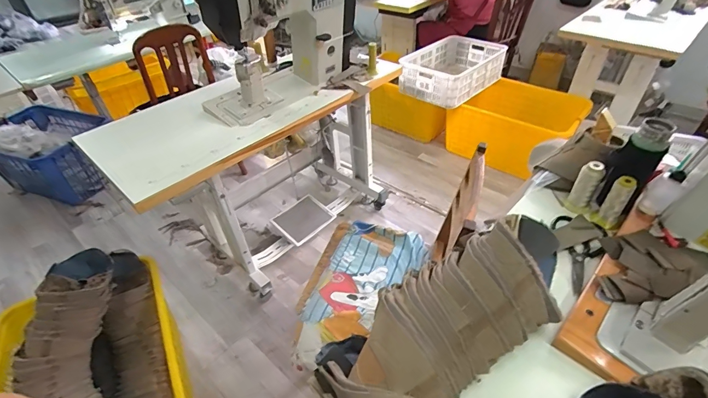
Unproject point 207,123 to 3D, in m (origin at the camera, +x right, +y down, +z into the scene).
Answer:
(-0.571, -0.295, 1.415)

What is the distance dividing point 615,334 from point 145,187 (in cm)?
120.6

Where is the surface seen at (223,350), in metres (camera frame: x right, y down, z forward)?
(-0.565, 0.657, 1.575)

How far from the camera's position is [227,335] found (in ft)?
5.330

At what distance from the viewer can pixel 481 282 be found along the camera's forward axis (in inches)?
21.50

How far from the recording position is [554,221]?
858 mm

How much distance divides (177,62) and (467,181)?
234.0 centimetres

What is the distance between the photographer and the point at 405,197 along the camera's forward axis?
225.9 cm

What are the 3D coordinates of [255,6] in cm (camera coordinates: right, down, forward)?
(-31.2, -60.8, 115.0)

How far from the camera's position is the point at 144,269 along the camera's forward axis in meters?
1.413

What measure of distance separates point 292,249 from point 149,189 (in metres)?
0.924

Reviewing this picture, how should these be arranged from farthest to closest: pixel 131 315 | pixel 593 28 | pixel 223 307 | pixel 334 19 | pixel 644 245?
pixel 593 28
pixel 223 307
pixel 334 19
pixel 131 315
pixel 644 245

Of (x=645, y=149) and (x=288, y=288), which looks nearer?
(x=645, y=149)

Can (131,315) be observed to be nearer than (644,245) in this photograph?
No

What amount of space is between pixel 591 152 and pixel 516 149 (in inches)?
65.92

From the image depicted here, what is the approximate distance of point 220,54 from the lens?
2.522m

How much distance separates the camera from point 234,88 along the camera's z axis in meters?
1.514

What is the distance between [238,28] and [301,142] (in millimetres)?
916

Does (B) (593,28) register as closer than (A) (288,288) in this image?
No

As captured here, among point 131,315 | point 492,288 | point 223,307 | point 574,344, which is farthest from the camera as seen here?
point 223,307

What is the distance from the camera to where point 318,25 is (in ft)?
4.634

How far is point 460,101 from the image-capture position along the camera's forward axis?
2.308 metres

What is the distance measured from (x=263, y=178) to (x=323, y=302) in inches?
41.37
